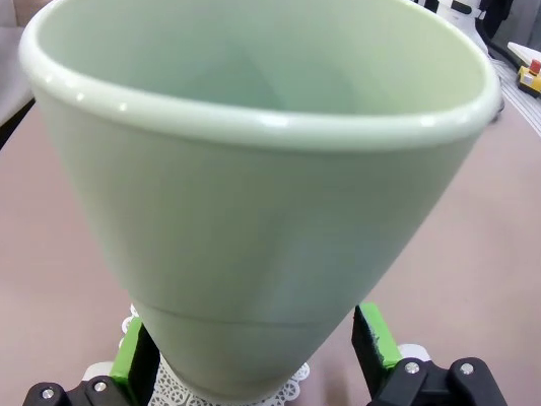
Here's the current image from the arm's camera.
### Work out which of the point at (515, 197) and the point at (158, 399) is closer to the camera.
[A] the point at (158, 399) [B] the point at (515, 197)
[A] the point at (158, 399)

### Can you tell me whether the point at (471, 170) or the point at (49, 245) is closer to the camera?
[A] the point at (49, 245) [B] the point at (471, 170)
[A] the point at (49, 245)

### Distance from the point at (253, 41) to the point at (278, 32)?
0.007 m

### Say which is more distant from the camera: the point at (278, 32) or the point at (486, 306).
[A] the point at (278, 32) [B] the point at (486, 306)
[B] the point at (486, 306)

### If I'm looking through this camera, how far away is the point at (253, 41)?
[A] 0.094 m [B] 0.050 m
[A] 0.094 m

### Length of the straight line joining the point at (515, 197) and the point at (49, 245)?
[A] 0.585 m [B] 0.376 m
[B] 0.376 m

